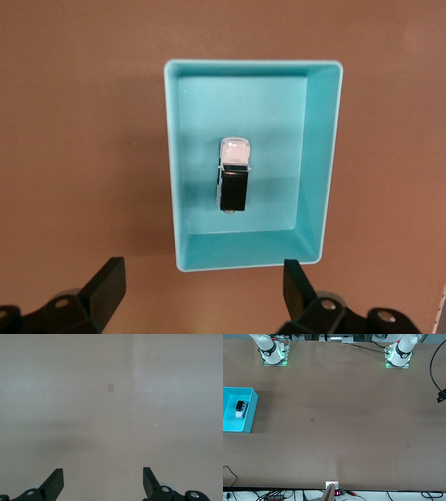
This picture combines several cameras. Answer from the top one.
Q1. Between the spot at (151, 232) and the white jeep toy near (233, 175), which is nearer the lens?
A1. white jeep toy near (233, 175)

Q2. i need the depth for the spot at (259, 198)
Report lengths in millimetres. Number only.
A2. 515

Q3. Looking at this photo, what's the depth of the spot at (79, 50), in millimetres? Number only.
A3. 416

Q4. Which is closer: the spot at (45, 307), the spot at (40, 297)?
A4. spot at (45, 307)

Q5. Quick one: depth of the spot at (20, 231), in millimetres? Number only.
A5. 492

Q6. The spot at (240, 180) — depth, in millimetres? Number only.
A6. 432

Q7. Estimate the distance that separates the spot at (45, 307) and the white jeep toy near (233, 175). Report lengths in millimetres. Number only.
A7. 339

